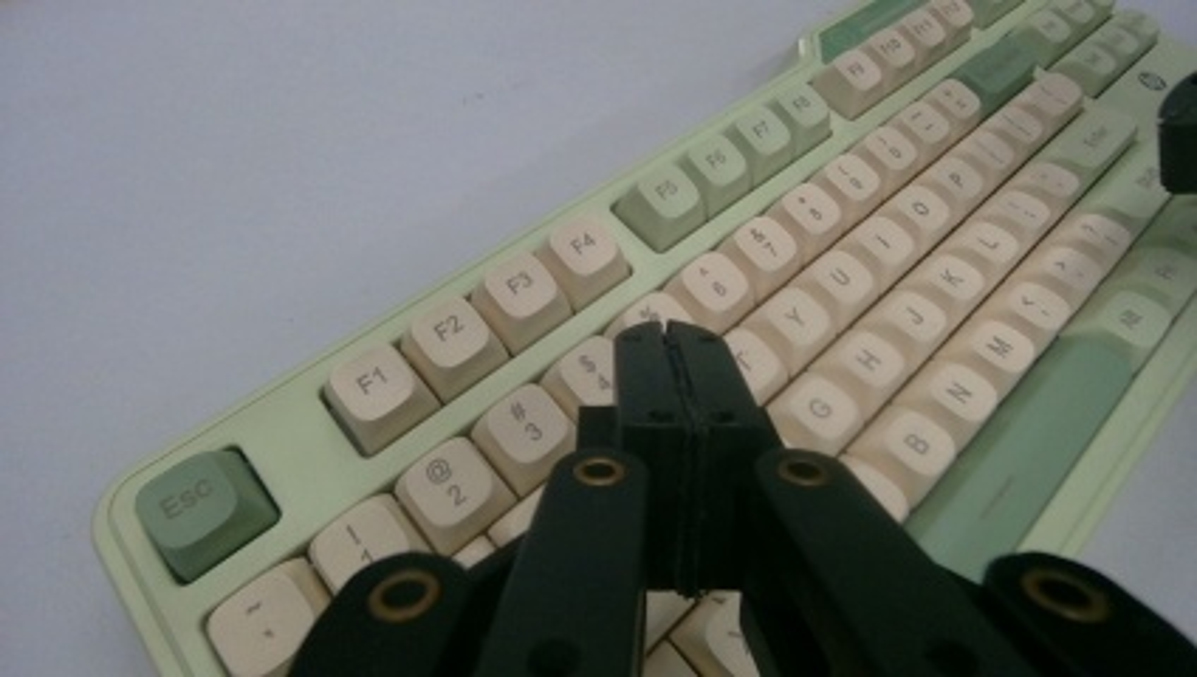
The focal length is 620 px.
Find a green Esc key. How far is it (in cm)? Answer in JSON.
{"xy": [204, 506], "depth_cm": 11.0}
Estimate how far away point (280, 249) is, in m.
0.191
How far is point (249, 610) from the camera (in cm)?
10.4
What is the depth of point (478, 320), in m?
0.134
